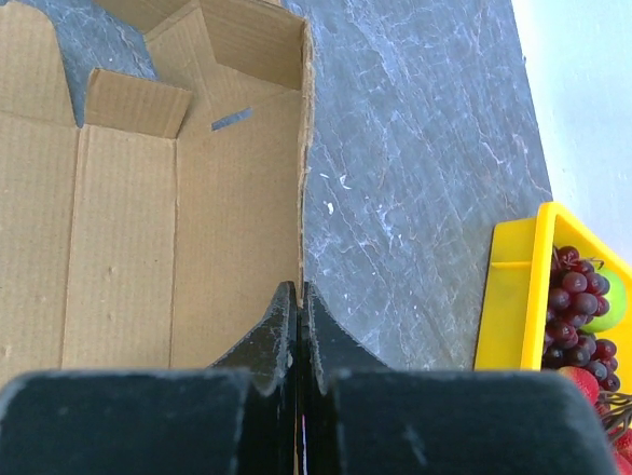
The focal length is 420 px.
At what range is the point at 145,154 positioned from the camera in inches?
8.52

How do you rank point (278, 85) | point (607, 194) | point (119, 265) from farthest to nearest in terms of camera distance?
point (607, 194) > point (119, 265) > point (278, 85)

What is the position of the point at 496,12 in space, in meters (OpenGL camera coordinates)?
(0.199, 0.248, -0.470)

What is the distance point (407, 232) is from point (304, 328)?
0.262 m

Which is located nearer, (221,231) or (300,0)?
(221,231)

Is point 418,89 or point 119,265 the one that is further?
point 418,89

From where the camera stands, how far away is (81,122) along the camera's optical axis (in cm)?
20.5

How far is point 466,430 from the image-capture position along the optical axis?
0.102 feet

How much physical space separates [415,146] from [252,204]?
22.1cm

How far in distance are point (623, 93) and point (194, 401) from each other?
0.584 meters

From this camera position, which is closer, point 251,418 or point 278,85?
point 251,418

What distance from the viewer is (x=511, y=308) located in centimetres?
38.0

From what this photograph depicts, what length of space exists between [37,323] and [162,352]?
0.192 ft

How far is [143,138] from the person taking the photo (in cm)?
21.7

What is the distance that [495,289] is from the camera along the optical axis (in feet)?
1.317

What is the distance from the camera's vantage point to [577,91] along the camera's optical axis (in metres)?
0.500

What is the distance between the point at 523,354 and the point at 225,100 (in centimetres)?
30.6

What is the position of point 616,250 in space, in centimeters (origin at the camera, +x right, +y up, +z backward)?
(36.8, -1.7, -52.2)

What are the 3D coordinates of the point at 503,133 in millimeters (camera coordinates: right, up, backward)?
(202, 112, -459)

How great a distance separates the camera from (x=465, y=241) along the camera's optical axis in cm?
40.2

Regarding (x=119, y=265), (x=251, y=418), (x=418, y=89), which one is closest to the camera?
(x=251, y=418)

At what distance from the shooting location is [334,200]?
1.003 feet

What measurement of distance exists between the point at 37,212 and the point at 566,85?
557 mm
